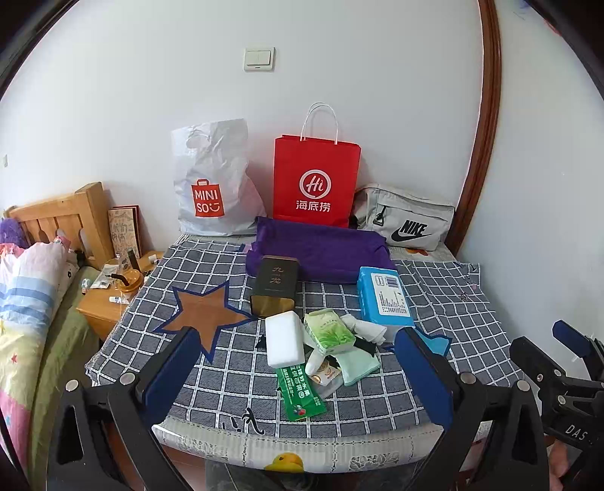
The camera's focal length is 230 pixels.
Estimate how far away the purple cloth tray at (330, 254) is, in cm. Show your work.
Actual span: about 35.9 cm
Edge pixels: (251, 245), (393, 264)
Span in the image = sqrt((393 - 251)^2 + (264 - 245)^2) = 143 px
Depth = focal length * actual span / span in the image = 230 * 35.9 / 143 = 57.7 cm
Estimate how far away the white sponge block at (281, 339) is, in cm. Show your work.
Actual span: about 5.4 cm
Edge pixels: (266, 340), (302, 338)
Span in the image = sqrt((302 - 266)^2 + (340 - 338)^2) = 36 px
Depth = focal length * actual span / span in the image = 230 * 5.4 / 36 = 34.5 cm
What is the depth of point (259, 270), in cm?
44.7
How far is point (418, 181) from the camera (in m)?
0.71
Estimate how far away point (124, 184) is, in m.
0.68
